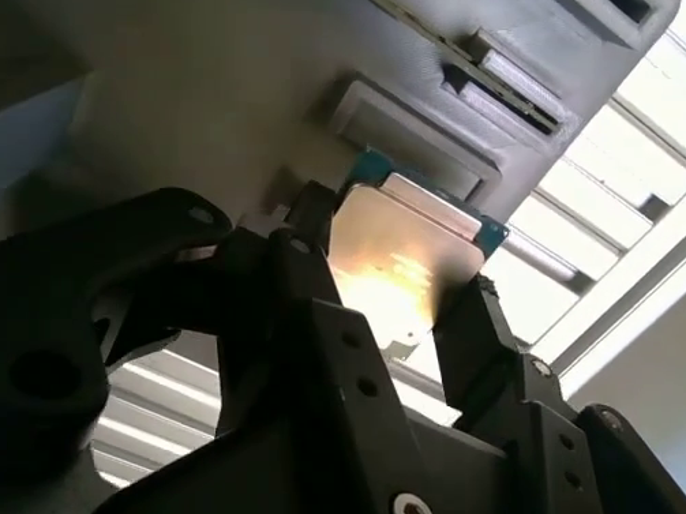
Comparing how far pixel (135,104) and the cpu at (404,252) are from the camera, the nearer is the cpu at (404,252).
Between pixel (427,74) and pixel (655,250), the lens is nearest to pixel (427,74).
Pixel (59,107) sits 166 millimetres from the camera.
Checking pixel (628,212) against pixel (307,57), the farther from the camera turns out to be pixel (628,212).
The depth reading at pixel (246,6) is 163 millimetres.
